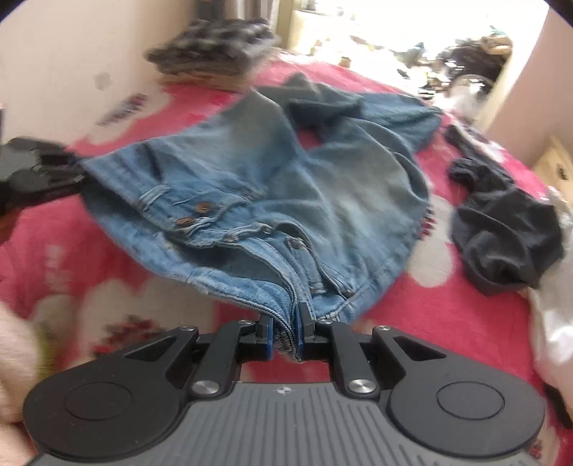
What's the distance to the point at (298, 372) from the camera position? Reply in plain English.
Around 9 inches.
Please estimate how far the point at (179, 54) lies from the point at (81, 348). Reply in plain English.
They're about 22 inches apart.
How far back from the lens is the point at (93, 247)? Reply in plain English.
Looks like 11 inches.
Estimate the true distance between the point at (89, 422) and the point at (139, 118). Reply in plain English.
Just about 21 inches.
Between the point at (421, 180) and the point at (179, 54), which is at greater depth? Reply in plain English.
The point at (179, 54), I'd say.
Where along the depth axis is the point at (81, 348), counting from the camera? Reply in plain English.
8 inches.
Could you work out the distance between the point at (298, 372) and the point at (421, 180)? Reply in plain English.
It's about 11 inches.
